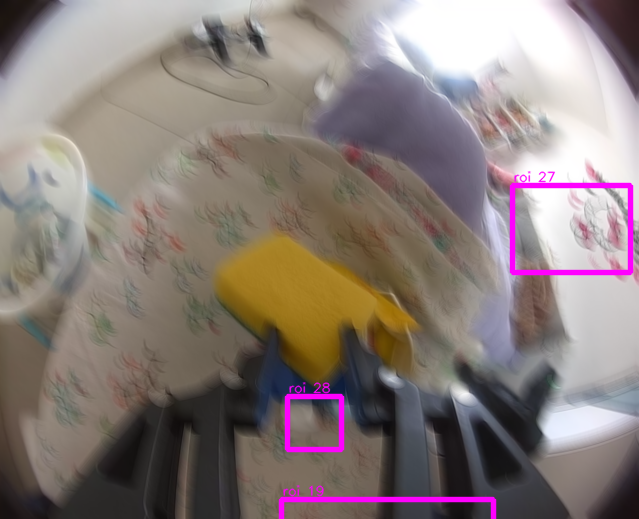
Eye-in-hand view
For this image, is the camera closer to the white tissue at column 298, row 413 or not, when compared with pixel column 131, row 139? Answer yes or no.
Yes.

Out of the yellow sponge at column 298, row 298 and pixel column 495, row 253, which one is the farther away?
pixel column 495, row 253

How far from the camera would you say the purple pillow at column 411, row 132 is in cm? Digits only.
21.3

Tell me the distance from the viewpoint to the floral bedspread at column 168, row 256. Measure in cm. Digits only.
17.5

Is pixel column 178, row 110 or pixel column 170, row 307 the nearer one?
pixel column 170, row 307

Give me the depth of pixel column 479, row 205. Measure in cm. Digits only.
25.6

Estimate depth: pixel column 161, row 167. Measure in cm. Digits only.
18.3

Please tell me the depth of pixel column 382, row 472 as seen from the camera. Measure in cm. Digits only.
27.1

